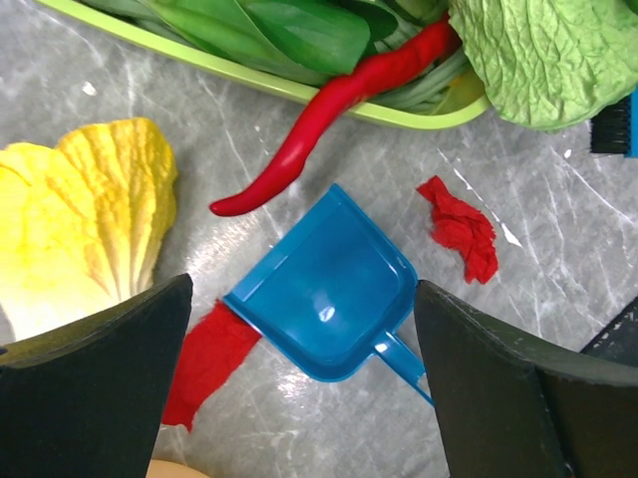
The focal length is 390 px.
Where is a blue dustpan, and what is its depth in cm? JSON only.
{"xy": [329, 296], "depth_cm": 31.5}
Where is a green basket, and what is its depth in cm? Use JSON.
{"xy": [466, 102], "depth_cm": 25.2}
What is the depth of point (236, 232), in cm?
31.3
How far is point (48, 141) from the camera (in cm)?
30.3
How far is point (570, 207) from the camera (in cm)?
33.2
